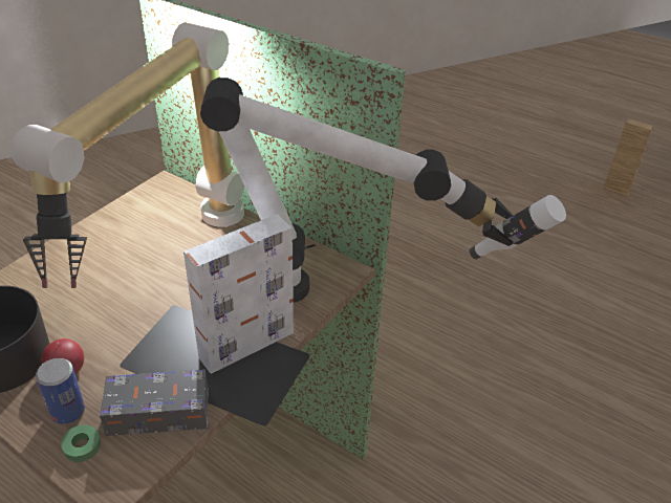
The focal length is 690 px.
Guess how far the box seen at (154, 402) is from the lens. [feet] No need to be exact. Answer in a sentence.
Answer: It's roughly 4 feet from the lens.
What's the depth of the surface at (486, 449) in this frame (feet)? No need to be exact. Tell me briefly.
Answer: Close to 7 feet.
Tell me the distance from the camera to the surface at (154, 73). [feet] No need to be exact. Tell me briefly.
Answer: 5 feet or so.
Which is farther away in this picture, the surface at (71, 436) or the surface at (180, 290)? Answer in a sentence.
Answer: That would be the surface at (180, 290).
